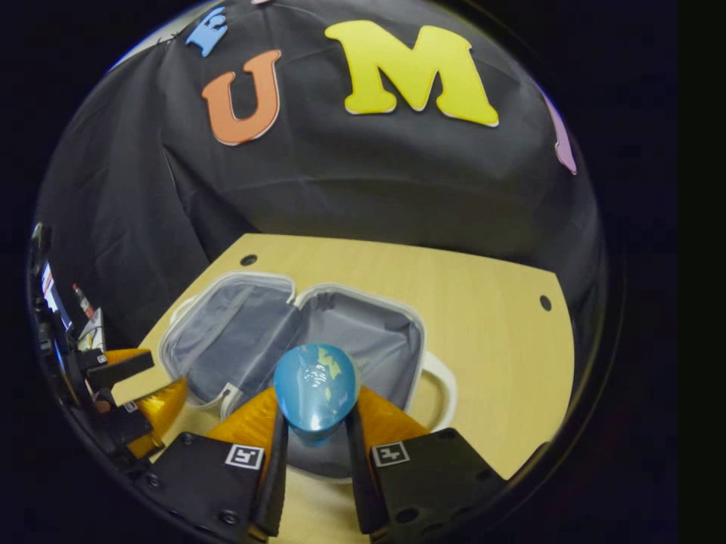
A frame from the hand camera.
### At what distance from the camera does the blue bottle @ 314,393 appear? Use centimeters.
It's roughly 8.9 centimeters from the lens.

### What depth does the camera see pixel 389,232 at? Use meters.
Somewhere near 0.700 meters.

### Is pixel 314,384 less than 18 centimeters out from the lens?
yep

